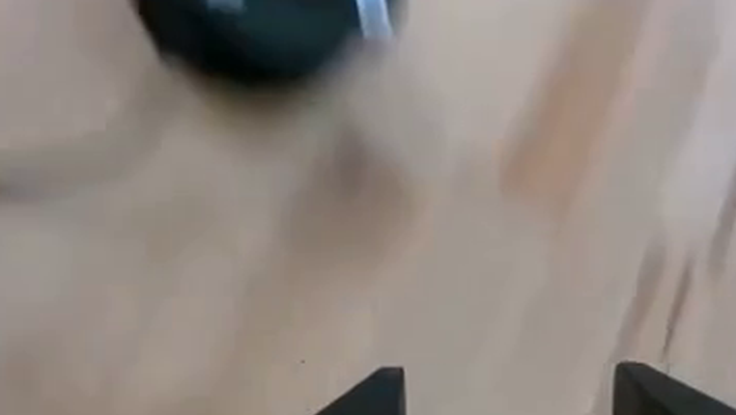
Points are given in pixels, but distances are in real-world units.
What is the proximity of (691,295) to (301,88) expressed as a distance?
0.18m

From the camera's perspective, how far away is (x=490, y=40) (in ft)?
0.80

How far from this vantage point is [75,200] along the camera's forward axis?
17.4cm

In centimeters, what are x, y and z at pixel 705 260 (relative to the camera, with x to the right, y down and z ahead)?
(14.5, 2.2, 27.3)

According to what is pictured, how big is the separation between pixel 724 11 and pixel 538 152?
15.0 centimetres

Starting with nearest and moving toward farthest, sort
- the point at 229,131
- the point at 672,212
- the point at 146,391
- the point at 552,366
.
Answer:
the point at 146,391 < the point at 229,131 < the point at 552,366 < the point at 672,212

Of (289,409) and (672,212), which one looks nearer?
(289,409)

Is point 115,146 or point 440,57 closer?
point 115,146

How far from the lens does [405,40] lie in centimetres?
22.7

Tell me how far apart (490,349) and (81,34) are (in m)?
0.15

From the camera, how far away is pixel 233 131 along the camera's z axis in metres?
0.20

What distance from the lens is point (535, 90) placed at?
24.9 centimetres

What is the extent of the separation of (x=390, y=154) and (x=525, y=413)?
9.7 centimetres

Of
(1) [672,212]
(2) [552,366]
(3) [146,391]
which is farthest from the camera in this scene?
(1) [672,212]

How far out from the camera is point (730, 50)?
1.017 feet

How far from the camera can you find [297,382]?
0.19 metres

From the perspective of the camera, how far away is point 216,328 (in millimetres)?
181

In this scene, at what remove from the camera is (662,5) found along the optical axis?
29.3cm

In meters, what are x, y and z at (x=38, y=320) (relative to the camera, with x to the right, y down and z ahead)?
(-0.077, 0.027, 0.164)

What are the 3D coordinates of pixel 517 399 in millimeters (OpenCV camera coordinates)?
(50, 64, 217)

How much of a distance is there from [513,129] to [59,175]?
144mm

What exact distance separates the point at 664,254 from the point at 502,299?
0.09 meters

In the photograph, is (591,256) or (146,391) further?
(591,256)
